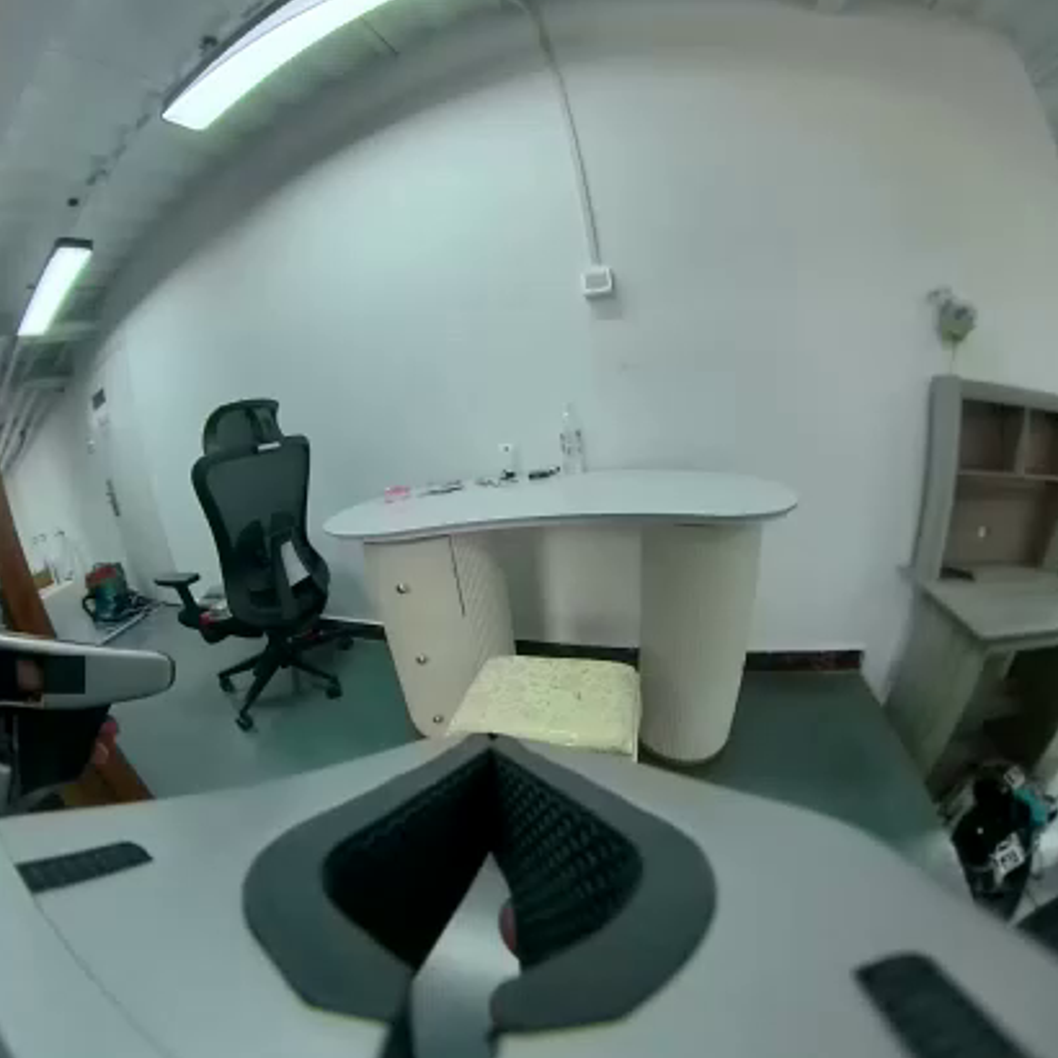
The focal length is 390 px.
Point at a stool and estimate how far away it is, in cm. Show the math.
Location: (558, 700)
Endpoints: (467, 690), (639, 712)
Span in pixels = √((639 - 467)² + (712 - 690)²) = 173 px
Real span ≈ 33.7 cm
Depth = focal length · real span / span in pixels = 390 · 33.7 / 173 = 76.0 cm
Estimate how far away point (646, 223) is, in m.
0.880
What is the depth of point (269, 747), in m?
1.190
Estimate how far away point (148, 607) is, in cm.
255.5
